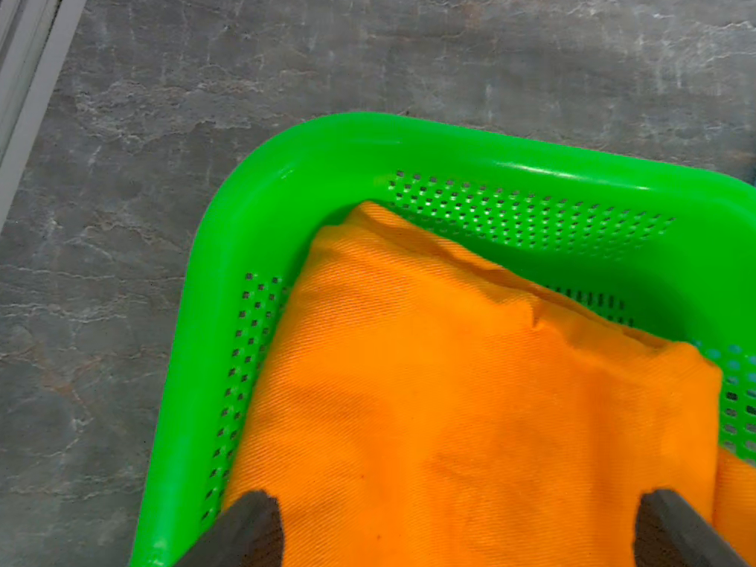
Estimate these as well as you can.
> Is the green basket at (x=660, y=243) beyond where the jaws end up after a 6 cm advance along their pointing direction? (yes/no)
yes
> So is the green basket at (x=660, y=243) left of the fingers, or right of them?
That's right.
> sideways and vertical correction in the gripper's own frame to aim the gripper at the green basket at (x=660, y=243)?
It's 10.4 cm to the right and 2.8 cm down.
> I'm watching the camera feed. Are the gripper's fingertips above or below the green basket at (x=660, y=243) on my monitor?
The gripper's fingertips appear below the green basket at (x=660, y=243) in the image.
